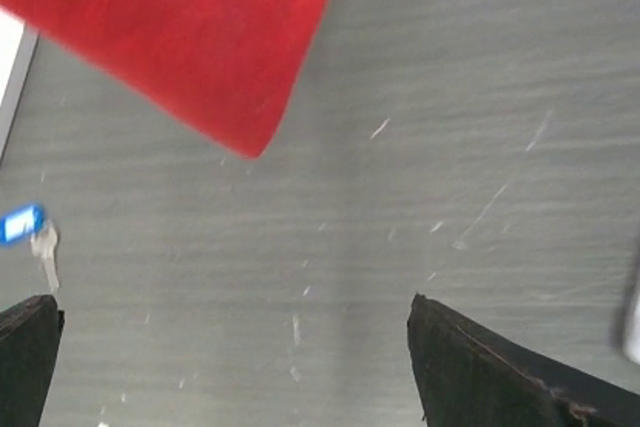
From the hand's current position, the blue-tagged key at pixel [26, 219] is to the left.
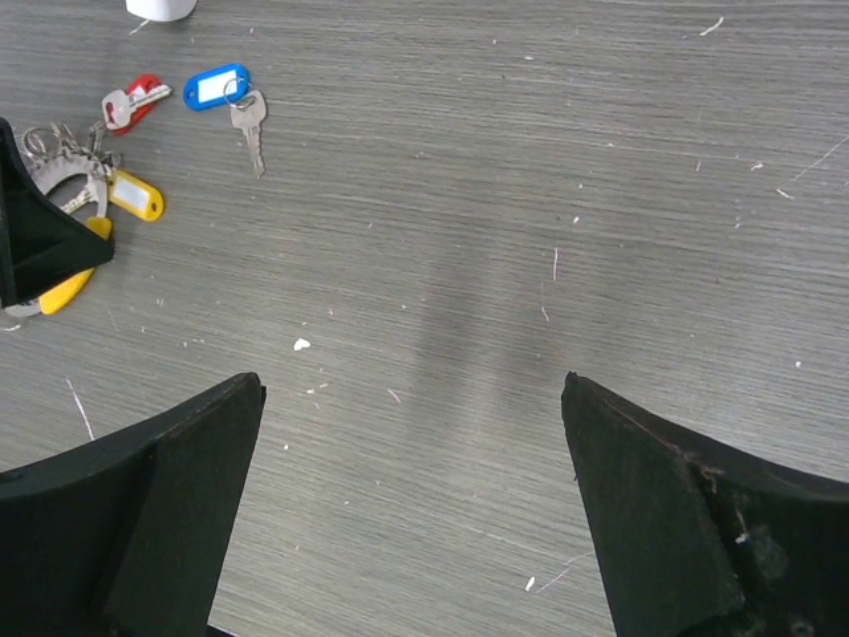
From the hand's current position, the yellow tag at pixel [134, 195] is to the left.
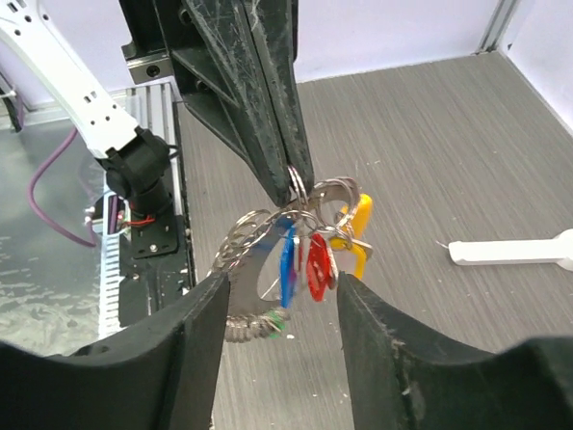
From the hand's current position, the red key at pixel [319, 265] is to the right.
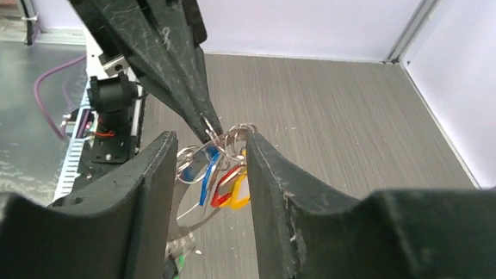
From the hand's current position, the yellow tag at pixel [240, 198] is to the right.
